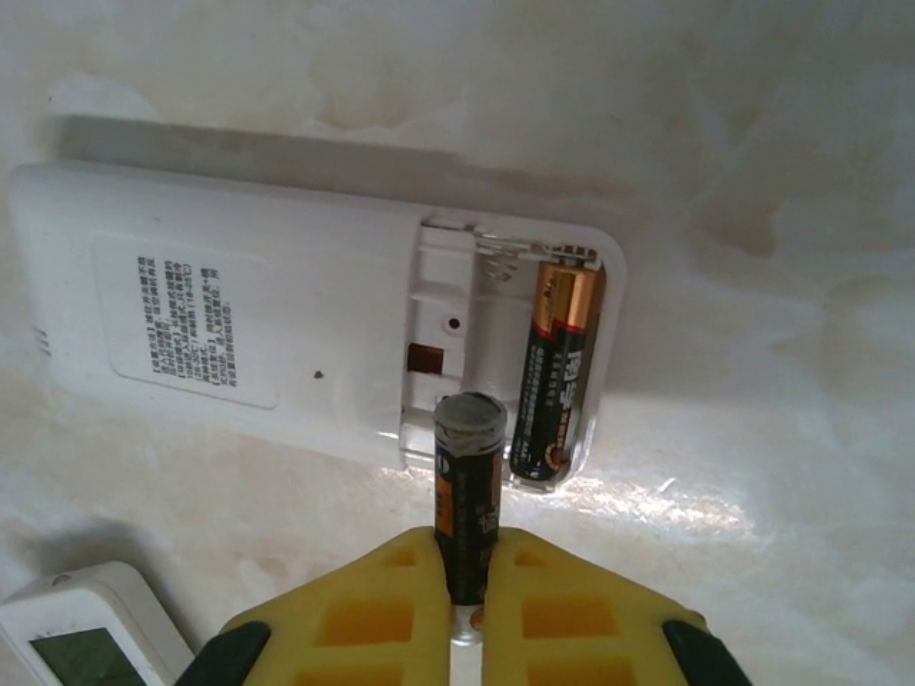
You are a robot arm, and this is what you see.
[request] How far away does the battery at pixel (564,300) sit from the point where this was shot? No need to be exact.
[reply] Approx. 10 cm
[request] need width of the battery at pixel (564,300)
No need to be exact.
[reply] Approx. 1 cm
